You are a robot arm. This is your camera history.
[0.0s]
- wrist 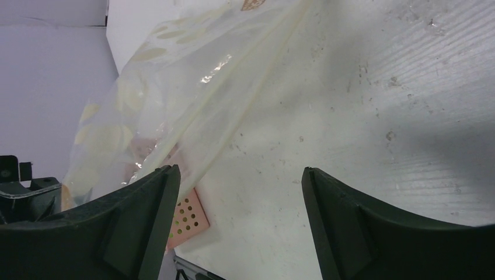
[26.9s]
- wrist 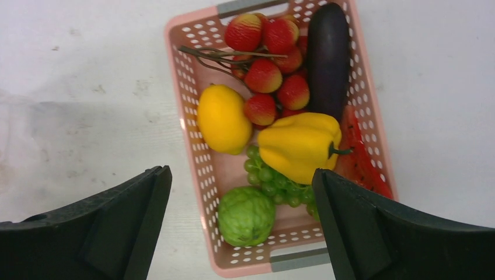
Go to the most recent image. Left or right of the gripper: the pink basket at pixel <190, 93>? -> left
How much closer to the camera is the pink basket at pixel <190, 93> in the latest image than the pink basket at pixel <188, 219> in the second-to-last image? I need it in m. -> 0.124 metres
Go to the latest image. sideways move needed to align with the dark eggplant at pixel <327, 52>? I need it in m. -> 0.093 metres right
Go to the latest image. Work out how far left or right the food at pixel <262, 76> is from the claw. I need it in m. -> 0.022 metres right
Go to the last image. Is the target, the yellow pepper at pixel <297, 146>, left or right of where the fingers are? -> right
